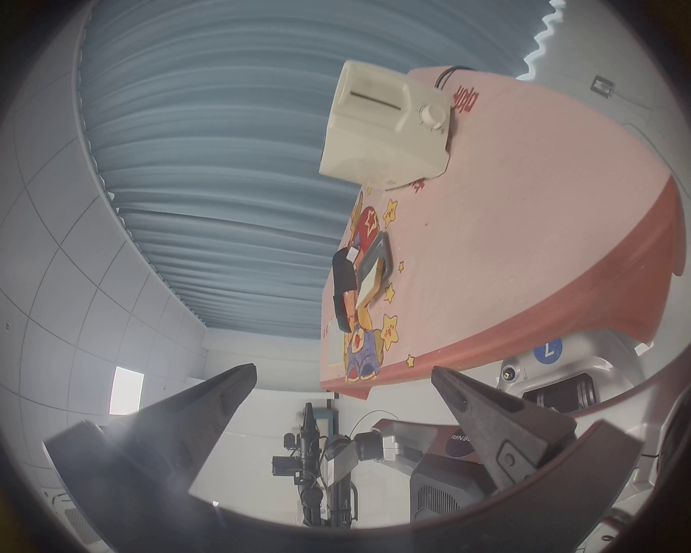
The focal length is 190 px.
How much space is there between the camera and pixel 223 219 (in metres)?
1.263

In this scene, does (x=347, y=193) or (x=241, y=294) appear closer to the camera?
(x=347, y=193)

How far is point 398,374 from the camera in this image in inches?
10.31

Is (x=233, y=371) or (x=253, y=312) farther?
(x=253, y=312)

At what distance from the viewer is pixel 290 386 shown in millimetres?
3263

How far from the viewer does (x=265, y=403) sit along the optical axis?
307.3cm

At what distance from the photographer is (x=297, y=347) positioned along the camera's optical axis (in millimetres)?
3636

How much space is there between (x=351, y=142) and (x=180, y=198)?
157.0cm

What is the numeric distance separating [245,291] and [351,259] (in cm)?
207.2

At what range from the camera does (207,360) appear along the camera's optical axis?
320.1 cm

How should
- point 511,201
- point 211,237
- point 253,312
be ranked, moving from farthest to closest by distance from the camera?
1. point 253,312
2. point 211,237
3. point 511,201

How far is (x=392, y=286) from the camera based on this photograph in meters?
0.328

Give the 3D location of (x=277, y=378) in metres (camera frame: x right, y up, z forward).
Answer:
(-1.339, -2.022, 3.287)

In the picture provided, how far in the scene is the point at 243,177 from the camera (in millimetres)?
1020

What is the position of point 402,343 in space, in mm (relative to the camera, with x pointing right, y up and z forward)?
(86, -102, 268)

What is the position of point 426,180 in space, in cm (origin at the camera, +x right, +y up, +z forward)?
(12.4, 14.6, 25.3)

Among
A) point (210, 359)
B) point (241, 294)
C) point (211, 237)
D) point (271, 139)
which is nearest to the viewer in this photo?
point (271, 139)

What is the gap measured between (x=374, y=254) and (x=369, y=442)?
1.653 ft

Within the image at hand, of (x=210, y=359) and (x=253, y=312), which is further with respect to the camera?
(x=210, y=359)

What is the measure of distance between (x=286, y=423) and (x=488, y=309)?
426.2 centimetres

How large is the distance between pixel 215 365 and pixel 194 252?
294.4 cm

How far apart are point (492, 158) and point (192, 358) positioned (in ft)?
14.416

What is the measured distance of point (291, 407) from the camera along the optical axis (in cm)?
313.6
